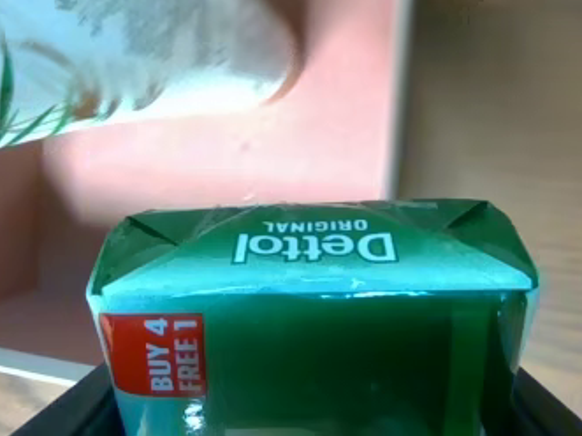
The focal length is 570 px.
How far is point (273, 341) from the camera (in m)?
0.07
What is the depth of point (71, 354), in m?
0.24
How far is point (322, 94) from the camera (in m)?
0.28
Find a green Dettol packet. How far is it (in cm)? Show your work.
Position in the image: (315, 333)
Opposite edges: (104, 352), (519, 352)
Size in the image = 519 - 104 = 415 px
Actual size ≈ 4.9 cm
Distance from the camera = focal length * actual size / size in the image = 570 * 4.9 / 415 = 6.7 cm
